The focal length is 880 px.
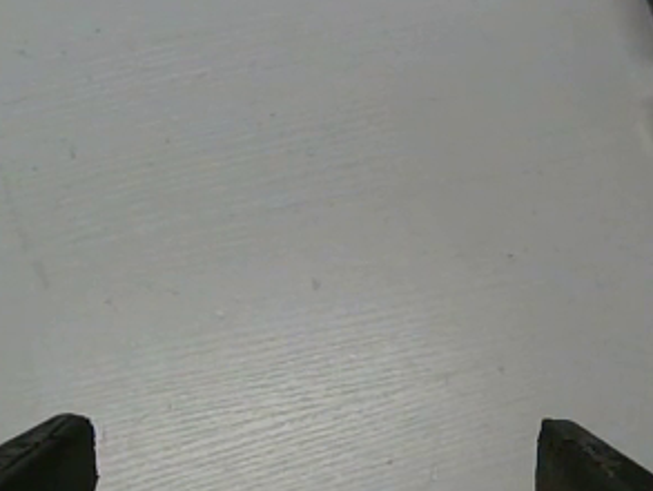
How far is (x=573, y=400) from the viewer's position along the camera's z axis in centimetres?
37.8

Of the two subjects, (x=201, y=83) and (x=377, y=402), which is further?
(x=201, y=83)

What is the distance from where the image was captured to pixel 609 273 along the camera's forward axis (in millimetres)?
403

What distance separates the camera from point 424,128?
42.6 centimetres

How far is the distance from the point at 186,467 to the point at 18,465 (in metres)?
0.249

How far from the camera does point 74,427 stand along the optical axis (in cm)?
14.0

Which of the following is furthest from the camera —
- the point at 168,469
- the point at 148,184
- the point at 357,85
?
the point at 357,85

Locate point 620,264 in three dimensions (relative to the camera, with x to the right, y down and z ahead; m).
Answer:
(0.137, 0.009, 0.405)

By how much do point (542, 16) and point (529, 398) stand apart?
19.9cm

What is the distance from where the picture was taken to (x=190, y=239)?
396mm

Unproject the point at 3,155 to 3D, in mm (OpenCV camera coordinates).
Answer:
(-147, -40, 406)

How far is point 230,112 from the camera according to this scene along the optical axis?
42.3cm

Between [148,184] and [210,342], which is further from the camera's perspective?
[148,184]

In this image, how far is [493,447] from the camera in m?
0.367

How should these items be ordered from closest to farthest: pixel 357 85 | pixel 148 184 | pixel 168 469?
pixel 168 469, pixel 148 184, pixel 357 85

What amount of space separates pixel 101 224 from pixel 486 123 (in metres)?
0.188

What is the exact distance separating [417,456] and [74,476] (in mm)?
245

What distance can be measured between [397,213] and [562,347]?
3.79 inches

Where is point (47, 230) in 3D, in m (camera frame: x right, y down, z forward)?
(-0.124, -0.006, 0.393)

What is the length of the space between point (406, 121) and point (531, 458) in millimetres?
169

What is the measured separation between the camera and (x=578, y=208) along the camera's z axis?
415 millimetres

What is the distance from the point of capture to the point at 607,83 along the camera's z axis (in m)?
0.443
